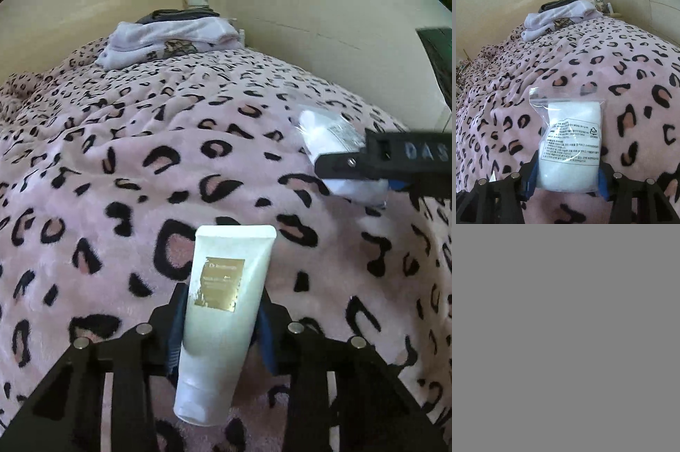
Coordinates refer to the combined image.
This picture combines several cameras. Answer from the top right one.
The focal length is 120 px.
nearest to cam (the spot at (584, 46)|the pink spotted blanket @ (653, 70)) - the pink spotted blanket @ (653, 70)
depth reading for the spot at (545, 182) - 0.08 meters
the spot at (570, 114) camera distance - 0.11 meters
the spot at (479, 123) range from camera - 0.25 meters
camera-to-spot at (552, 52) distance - 0.33 meters
